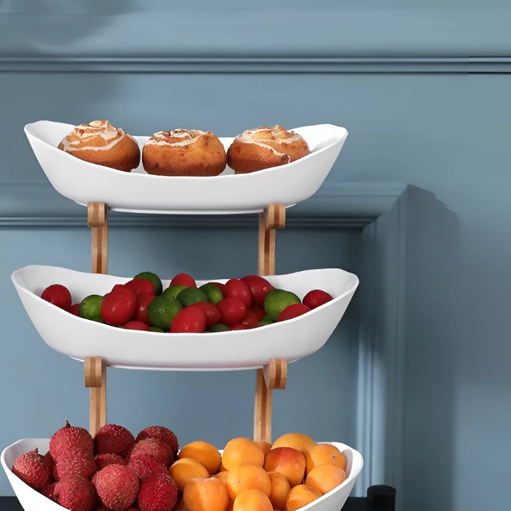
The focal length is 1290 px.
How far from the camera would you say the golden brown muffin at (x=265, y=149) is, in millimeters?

1191 millimeters

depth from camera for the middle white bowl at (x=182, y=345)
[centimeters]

114.8 centimeters

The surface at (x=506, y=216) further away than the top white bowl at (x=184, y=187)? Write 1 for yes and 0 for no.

1

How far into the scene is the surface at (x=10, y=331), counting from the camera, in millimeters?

1485 millimeters

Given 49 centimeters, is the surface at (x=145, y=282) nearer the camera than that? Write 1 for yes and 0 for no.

0

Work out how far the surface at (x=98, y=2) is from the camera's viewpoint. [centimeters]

140.2 centimeters

